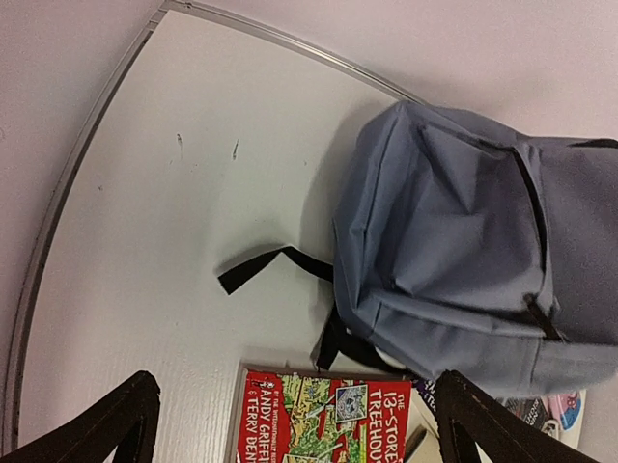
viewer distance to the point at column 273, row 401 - 0.278 m
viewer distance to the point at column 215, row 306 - 0.298 m
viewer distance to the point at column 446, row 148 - 0.343 m
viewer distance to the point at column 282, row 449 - 0.265 m
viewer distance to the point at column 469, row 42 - 0.393 m
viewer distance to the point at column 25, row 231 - 0.226 m
